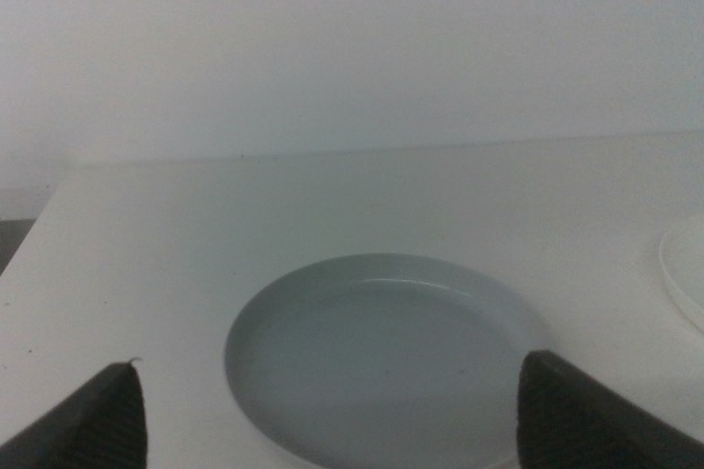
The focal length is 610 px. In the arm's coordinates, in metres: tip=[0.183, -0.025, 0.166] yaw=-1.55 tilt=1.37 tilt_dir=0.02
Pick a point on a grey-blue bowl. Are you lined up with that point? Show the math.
Grey-blue bowl: pixel (386, 360)
Going straight down, the gripper lands: below the image
Gap right in the image: about 0.042 m
Gap up in the image: about 0.183 m
Image right, in the arm's axes = (cos(yaw), sin(yaw)) = (cos(-1.55), sin(-1.55)) = (0.021, -1.000)
Image up, in the arm's axes = (-sin(yaw), cos(yaw)) = (1.000, 0.021)
Move = gap right * image right + gap up * image up = 0.042 * (0.021, -1.000) + 0.183 * (1.000, 0.021) = (0.184, -0.038) m
Target = tip + move = (0.183, -0.025) + (0.184, -0.038) = (0.367, -0.063) m
Distance to move = sqrt(0.184^2 + (-0.038)^2) = 0.188 m
Lined up (within 0.02 m)? 0.188 >= 0.02, so no
